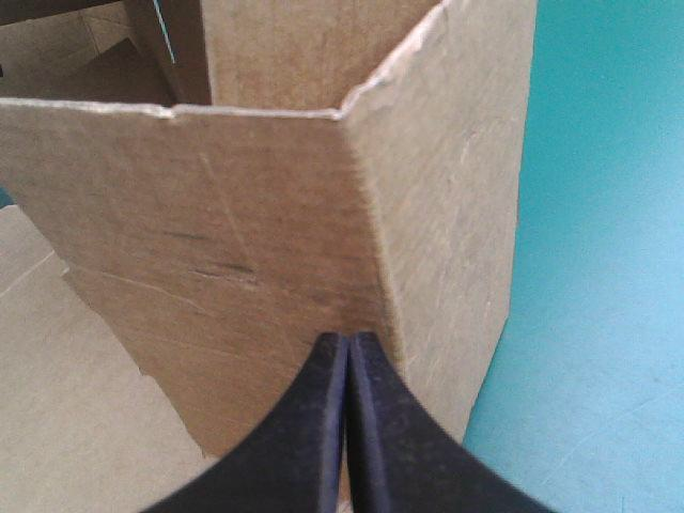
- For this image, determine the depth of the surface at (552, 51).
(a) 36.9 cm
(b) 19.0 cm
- a
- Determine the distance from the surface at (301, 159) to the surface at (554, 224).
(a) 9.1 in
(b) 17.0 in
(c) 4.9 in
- a
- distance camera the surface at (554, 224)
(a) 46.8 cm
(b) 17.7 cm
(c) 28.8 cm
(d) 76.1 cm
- c
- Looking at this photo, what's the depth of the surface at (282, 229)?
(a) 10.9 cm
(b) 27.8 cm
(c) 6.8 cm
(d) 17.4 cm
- a
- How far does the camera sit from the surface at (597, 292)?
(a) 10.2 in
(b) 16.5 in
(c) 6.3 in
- a
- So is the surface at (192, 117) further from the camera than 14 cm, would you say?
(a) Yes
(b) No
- b
